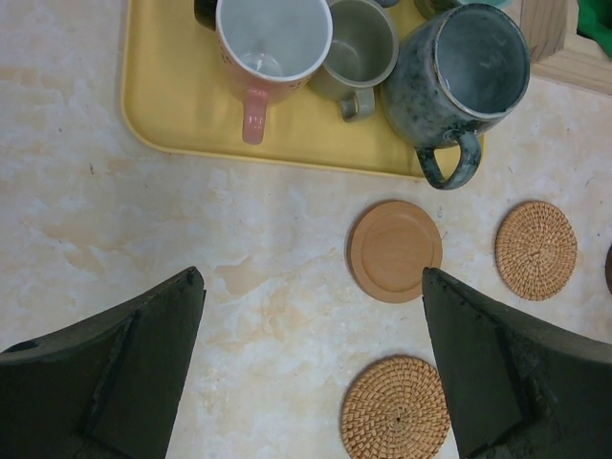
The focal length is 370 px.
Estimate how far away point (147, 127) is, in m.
0.277
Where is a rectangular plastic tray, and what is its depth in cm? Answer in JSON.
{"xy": [172, 124], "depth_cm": 28.2}
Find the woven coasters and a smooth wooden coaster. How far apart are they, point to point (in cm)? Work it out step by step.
Woven coasters: at (396, 408), depth ≈ 32.8 cm
Smooth wooden coaster: at (394, 251), depth ≈ 32.7 cm
Offset in the image plane ≈ 14.0 cm
Depth offset = 32.8 − 32.7 = 0.1 cm
Distance = √(offset in the image plane² + depth offset²) = √(14.0² + 0.1²) = 14.0 cm
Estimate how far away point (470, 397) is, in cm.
10.3
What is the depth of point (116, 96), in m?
0.274
